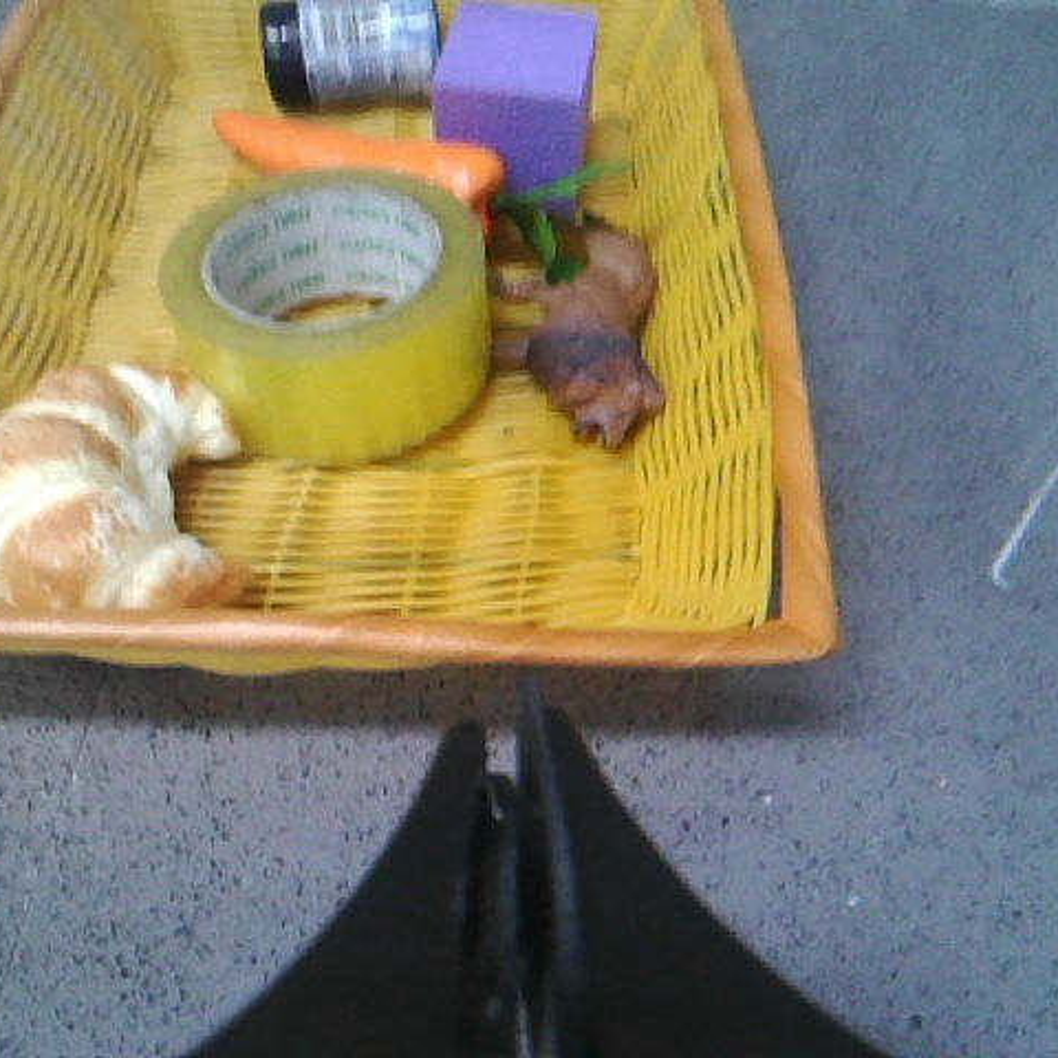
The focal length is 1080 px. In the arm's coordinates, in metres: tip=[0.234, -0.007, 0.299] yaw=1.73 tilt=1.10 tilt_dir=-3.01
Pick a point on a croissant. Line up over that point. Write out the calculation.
Croissant: at (54, 486)
Spot straight below the gripper: below the picture
Error right in the picture ≈ -0.118 m
Error up in the picture ≈ 0.150 m
Picture right, in the arm's axes = (cos(yaw), sin(yaw)) = (cos(1.73), sin(1.73)) = (-0.159, 0.987)
Picture up, in the arm's axes = (-sin(yaw), cos(yaw)) = (-0.987, -0.159)
Move = error right * picture right + error up * picture up = -0.118 * (-0.159, 0.987) + 0.150 * (-0.987, -0.159) = (-0.129, -0.140) m
Goal = tip + move = (0.234, -0.007) + (-0.129, -0.140) = (0.105, -0.147) m
Distance to move = sqrt((-0.129)^2 + (-0.140)^2) = 0.190 m
Lined up before the move (within 0.02 m)? 0.190 >= 0.02, so no
